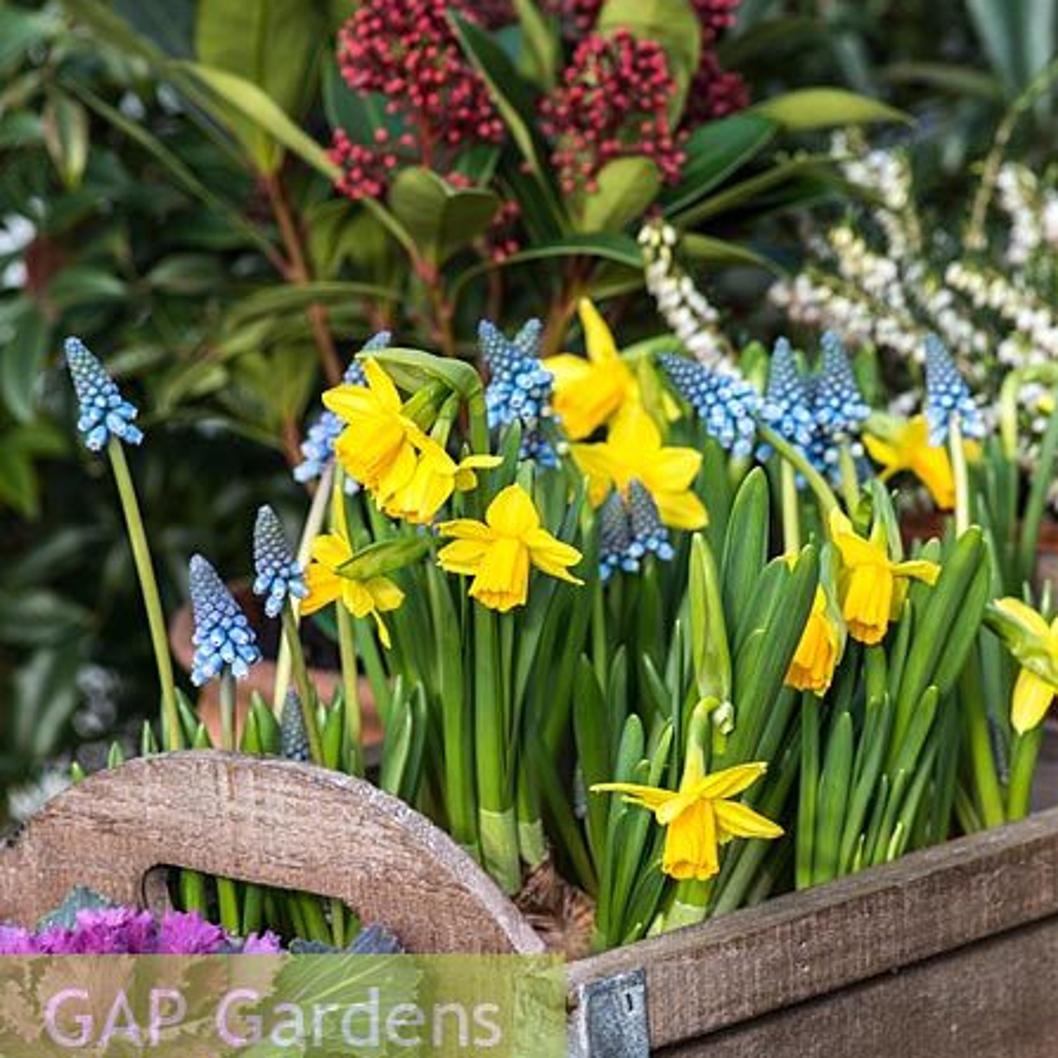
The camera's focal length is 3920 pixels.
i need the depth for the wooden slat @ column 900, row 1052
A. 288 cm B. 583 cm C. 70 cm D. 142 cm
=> D. 142 cm
